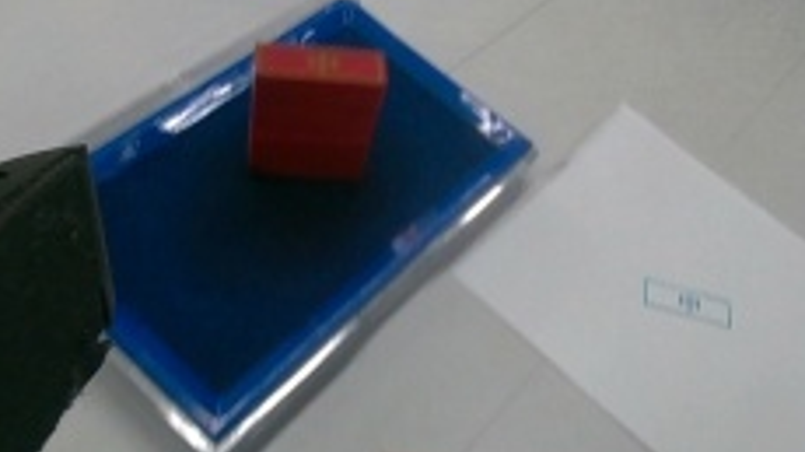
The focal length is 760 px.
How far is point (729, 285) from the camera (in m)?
0.25
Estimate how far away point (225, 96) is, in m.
0.23
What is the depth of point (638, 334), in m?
0.23
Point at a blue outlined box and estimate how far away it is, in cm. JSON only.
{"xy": [684, 303], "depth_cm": 24.2}
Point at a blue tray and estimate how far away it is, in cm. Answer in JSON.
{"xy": [257, 261], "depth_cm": 20.1}
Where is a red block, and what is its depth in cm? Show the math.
Pixel: (320, 82)
Edge pixels: (254, 107), (376, 117)
Apparent span = sqrt((376 - 254)^2 + (117 - 107)^2) = 122 px
Physical span ≈ 3.1 cm
Distance from the camera = focal length * physical span / apparent span = 760 * 3.1 / 122 = 19.3 cm
